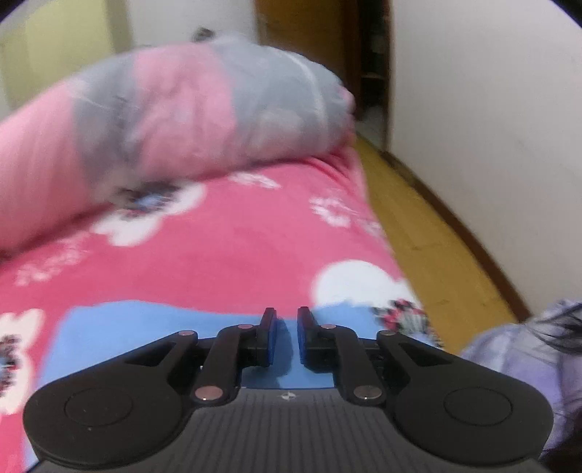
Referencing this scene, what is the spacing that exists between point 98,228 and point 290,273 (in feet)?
1.066

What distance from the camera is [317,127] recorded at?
0.406 meters

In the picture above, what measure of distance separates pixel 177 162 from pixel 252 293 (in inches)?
10.58

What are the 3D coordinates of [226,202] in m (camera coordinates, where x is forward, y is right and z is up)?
(0.361, -0.089, 0.066)

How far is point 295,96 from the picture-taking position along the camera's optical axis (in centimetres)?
37.6

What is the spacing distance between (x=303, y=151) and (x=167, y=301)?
12.42 inches

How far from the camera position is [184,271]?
27.8 centimetres

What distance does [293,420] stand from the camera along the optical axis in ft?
0.168

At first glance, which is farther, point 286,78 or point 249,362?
point 286,78

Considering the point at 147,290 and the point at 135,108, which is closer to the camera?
the point at 147,290

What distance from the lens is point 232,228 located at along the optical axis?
32.1 cm

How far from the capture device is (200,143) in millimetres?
380

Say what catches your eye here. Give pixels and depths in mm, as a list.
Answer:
- quilt (189, 109): 358 mm

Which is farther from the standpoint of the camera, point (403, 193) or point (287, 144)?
point (403, 193)

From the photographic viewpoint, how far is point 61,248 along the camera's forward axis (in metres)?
0.329

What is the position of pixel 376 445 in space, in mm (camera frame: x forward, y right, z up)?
(42, 17, -39)

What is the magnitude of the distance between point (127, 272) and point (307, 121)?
33.8cm

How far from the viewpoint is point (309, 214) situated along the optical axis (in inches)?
13.05
